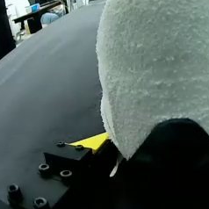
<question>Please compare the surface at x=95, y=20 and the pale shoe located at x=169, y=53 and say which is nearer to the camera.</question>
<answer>That's the pale shoe located at x=169, y=53.</answer>
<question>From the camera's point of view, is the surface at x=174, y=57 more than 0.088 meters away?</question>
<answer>no</answer>
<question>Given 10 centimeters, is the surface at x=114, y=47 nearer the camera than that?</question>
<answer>yes</answer>
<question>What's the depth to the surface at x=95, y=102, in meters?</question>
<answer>0.200 meters.</answer>
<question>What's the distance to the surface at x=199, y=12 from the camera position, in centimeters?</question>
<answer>4.9 centimeters or so.</answer>
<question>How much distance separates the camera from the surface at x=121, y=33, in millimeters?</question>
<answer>That's 61 millimeters.</answer>
